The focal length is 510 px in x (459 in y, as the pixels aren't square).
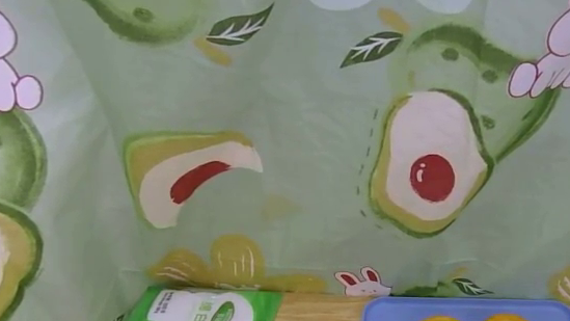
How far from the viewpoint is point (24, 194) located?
619 mm

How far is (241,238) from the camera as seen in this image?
744 mm

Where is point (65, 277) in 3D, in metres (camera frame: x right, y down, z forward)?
(-0.258, 0.161, 0.689)

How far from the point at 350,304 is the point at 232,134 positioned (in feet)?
1.093

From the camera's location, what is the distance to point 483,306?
26.11 inches

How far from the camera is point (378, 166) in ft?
1.902

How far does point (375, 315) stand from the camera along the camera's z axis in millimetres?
706

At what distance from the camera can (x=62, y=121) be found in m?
0.634

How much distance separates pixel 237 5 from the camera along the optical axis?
493 millimetres

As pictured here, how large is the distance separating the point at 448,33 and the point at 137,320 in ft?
1.979

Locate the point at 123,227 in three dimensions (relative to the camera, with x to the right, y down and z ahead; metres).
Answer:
(-0.210, 0.104, 0.757)

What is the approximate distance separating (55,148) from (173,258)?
0.840ft

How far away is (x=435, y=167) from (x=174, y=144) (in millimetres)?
285

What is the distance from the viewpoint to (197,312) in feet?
2.516

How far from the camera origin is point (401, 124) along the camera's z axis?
53.6 centimetres

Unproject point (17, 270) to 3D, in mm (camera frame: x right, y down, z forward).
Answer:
(-280, 136, 627)

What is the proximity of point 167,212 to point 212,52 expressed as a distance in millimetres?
261
